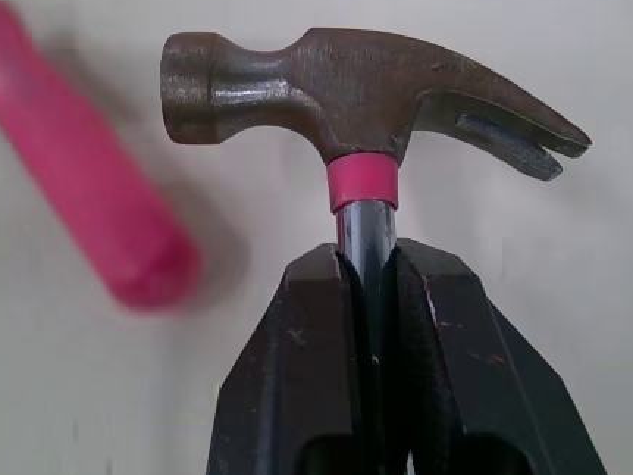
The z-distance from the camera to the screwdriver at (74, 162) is 0.114 m.
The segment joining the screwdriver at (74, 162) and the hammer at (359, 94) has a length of 0.059 m.
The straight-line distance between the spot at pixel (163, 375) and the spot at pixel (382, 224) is 0.055 m.
